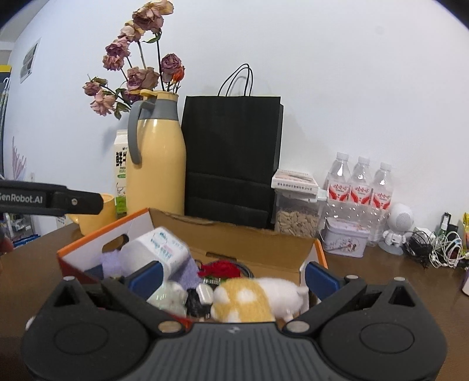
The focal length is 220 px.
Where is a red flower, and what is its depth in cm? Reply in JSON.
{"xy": [220, 269], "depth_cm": 27.5}
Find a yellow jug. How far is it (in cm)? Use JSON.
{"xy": [157, 147], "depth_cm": 40.2}
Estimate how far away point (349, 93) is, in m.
0.467
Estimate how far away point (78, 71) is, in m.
0.694
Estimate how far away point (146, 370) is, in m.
0.037
